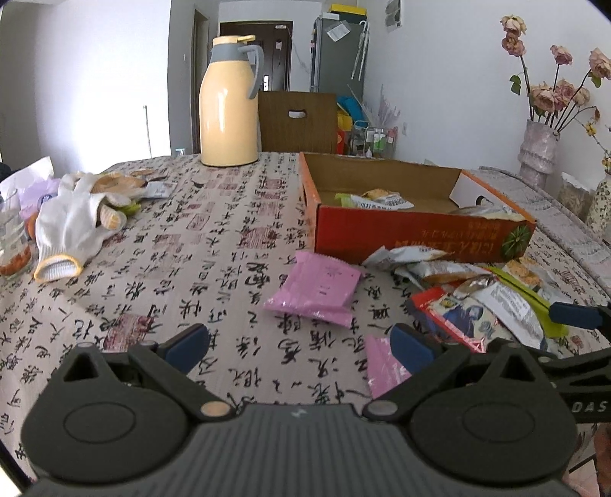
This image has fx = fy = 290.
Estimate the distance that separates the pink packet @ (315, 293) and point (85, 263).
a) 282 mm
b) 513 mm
a
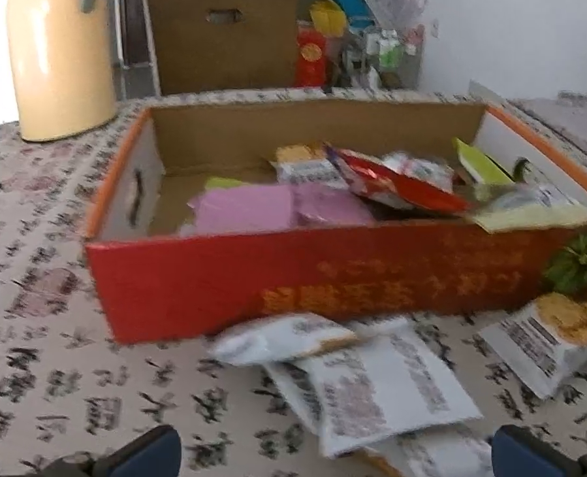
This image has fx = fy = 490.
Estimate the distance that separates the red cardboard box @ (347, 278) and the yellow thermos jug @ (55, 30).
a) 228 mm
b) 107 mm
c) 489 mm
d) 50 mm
c
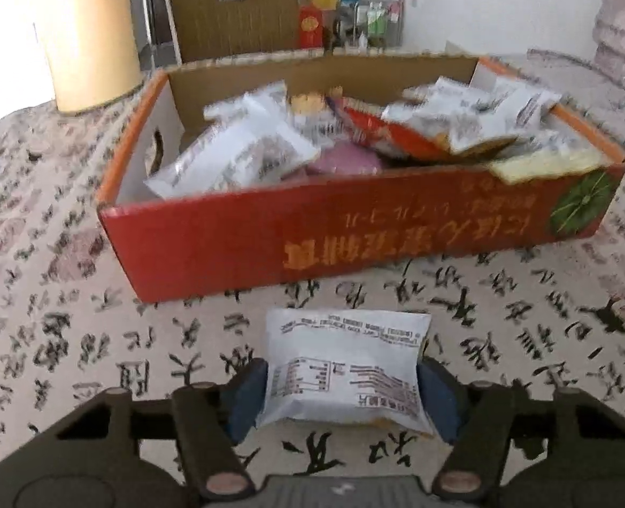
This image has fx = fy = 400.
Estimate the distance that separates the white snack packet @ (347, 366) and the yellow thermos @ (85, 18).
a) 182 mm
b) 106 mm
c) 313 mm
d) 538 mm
d
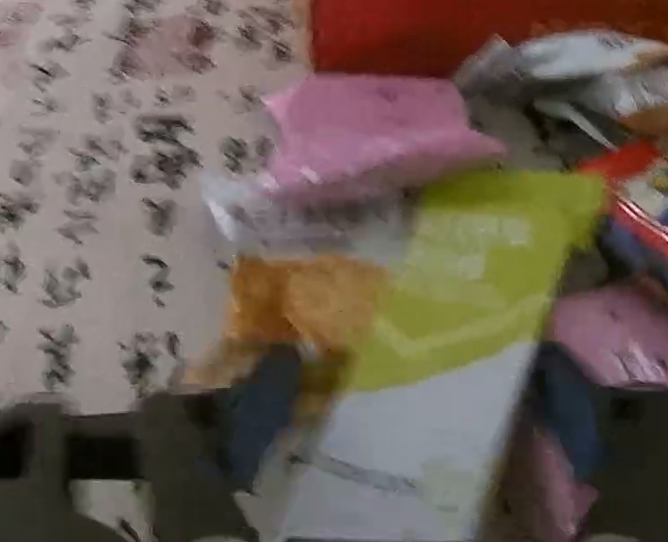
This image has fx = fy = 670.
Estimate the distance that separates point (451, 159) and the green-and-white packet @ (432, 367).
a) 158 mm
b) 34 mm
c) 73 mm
c
